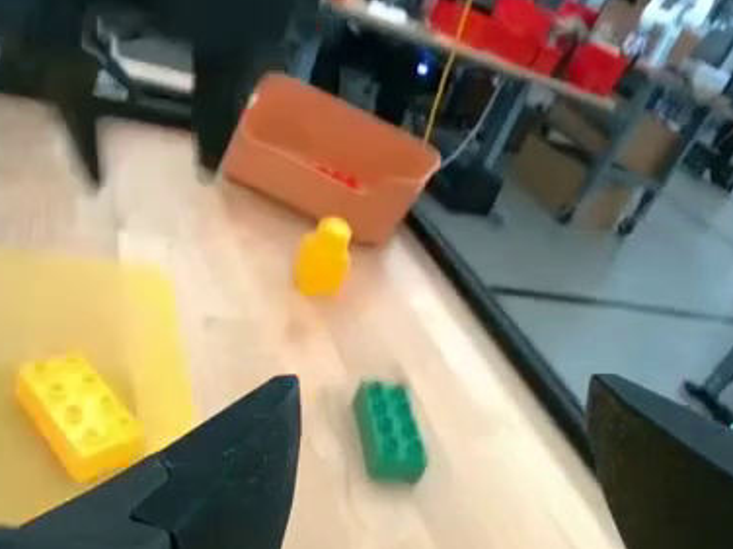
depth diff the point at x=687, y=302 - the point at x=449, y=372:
2.88 meters.
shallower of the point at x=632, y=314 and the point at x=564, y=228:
The point at x=632, y=314.
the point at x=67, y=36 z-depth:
0.24 meters.
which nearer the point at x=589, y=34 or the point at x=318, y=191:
The point at x=318, y=191.
